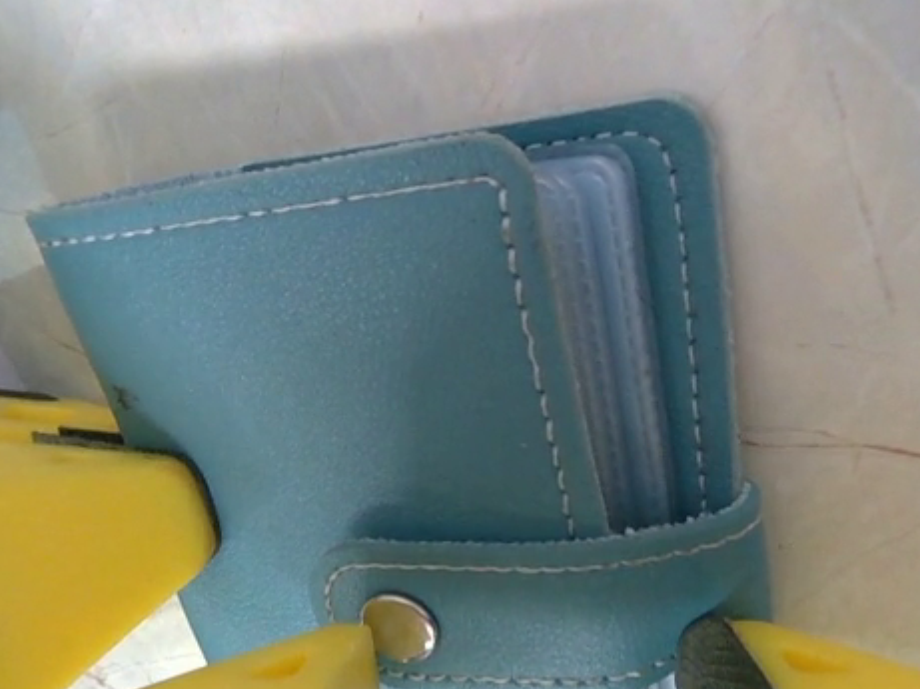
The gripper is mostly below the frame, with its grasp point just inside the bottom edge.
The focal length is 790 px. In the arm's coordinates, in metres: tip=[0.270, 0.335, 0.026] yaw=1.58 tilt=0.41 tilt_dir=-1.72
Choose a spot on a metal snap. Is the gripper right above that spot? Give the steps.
Metal snap: at (402, 630)
Spot straight below the gripper: (542, 662)
Gap right in the image ≈ -0.014 m
Gap up in the image ≈ 0.005 m
Image right, in the arm's axes = (cos(yaw), sin(yaw)) = (cos(1.58), sin(1.58)) = (-0.009, 1.000)
Image up, in the arm's axes = (-sin(yaw), cos(yaw)) = (-1.000, -0.009)
Move = gap right × image right + gap up × image up = -0.014 × (-0.009, 1.000) + 0.005 × (-1.000, -0.009) = (-0.005, -0.014) m
Target = tip + move = (0.270, 0.335) + (-0.005, -0.014) = (0.265, 0.321) m
Distance to move = √((-0.005)² + (-0.014)²) = 0.015 m
Lined up (within 0.02 m)? 0.015 < 0.02, so yes
